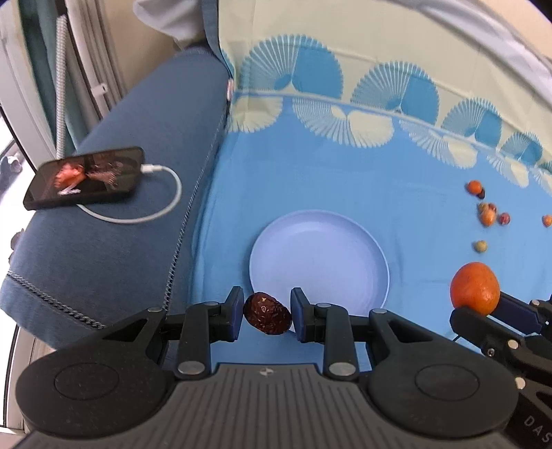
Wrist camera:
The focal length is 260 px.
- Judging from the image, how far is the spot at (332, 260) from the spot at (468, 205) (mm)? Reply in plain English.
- A straight line from the spot at (332, 260) to the spot at (468, 205) would be 386 mm long.
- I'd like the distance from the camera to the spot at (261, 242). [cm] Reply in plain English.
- From the viewpoint of this photo, the spot at (261, 242) is 37.2 cm away.
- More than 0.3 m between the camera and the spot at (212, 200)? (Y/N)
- Y
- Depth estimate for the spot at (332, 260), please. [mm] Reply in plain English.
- The z-distance from the camera to the spot at (332, 260) is 374 mm.
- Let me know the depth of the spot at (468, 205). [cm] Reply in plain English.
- From where the picture was taken, the spot at (468, 205) is about 45.4 cm away.
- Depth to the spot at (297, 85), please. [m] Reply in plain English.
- The spot at (297, 85) sits 0.575 m from the camera.
